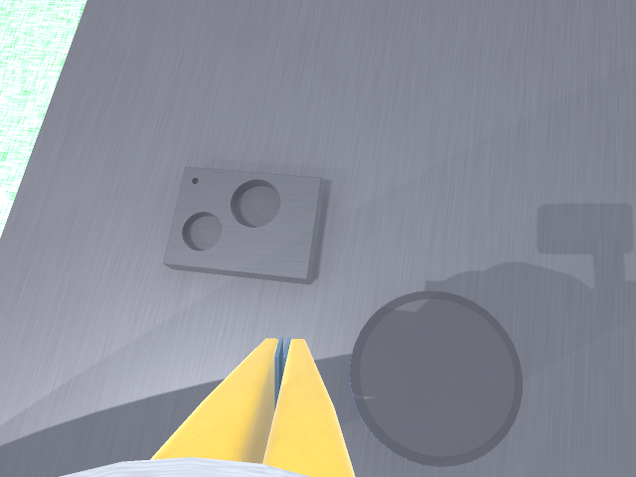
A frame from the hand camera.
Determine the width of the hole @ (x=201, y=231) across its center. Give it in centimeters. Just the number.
2.8

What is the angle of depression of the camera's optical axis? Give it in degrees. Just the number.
72

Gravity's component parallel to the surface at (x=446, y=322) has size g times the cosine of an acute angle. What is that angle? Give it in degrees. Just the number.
90

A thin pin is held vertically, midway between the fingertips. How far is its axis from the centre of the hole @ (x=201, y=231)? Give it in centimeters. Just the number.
12.7

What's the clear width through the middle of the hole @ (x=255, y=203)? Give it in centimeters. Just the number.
3.4

